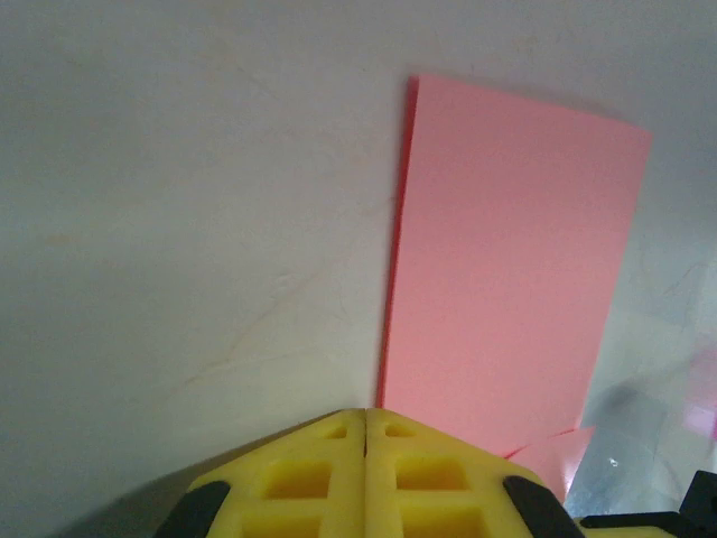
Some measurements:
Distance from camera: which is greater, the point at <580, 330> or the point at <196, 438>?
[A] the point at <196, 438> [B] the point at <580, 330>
B
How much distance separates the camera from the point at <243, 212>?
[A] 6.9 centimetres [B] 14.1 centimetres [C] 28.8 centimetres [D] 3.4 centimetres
A
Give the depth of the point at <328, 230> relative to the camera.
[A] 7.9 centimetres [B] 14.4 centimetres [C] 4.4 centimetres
A
